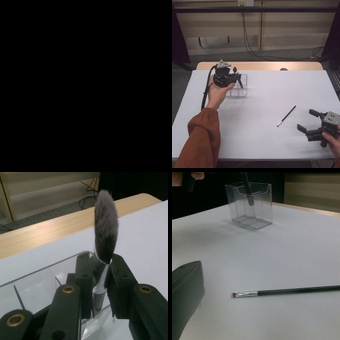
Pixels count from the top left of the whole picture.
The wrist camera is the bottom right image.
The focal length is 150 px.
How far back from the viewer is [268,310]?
18.3 centimetres

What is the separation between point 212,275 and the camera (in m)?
0.253

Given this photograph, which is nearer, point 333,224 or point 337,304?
point 337,304

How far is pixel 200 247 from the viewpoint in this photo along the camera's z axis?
1.113ft

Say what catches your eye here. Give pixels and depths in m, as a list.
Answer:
- thin black brush (286, 292): 0.201 m

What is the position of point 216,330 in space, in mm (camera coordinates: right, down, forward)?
(-43, 82, 170)

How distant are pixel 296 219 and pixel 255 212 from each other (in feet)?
0.411

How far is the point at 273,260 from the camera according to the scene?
0.885ft

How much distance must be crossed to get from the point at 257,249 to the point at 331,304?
17.0 cm

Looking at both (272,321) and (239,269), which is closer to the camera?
(272,321)

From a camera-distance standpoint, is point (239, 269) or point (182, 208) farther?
point (182, 208)

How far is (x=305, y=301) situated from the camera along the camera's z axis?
0.612 ft

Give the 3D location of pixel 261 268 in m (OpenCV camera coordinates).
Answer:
(0.009, 0.020, 0.255)

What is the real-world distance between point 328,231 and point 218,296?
0.278m

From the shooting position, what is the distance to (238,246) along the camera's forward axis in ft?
1.074

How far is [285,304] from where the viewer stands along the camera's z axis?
18.7cm

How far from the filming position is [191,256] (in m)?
0.312

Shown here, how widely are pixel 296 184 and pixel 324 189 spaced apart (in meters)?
0.304
